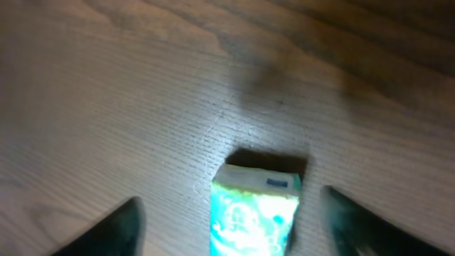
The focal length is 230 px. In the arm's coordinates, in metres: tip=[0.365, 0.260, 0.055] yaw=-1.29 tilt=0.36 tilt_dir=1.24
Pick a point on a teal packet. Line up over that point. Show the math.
Teal packet: at (254, 193)
Going straight down, the gripper lands at: (254, 158)
Offset right in the image: about 0.007 m
Offset up in the image: about -0.007 m
Image right, in the arm's axes = (cos(yaw), sin(yaw)) = (cos(-1.29), sin(-1.29)) = (0.277, -0.961)
Image up, in the arm's axes = (-sin(yaw), cos(yaw)) = (0.961, 0.277)
Move = offset right * image right + offset up * image up = 0.007 * (0.277, -0.961) + (-0.007) * (0.961, 0.277) = (-0.005, -0.009) m
New position = tip + move = (0.365, 0.260) + (-0.005, -0.009) = (0.360, 0.251) m
Distance to move = sqrt((-0.005)^2 + (-0.009)^2) = 0.010 m
Lined up already (within 0.02 m)? 0.010 < 0.02, so yes
